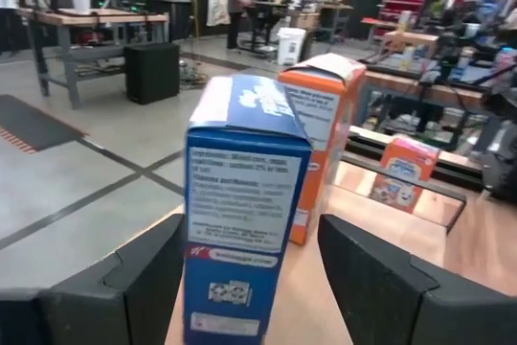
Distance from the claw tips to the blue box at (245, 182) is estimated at 17 mm.
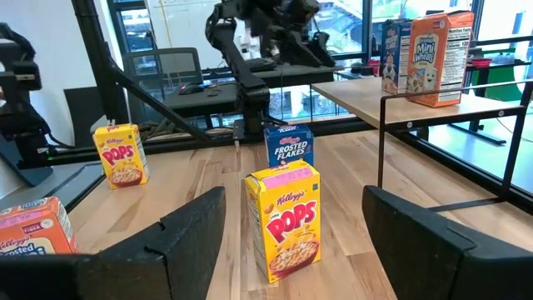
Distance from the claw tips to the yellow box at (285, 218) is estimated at 186 mm.
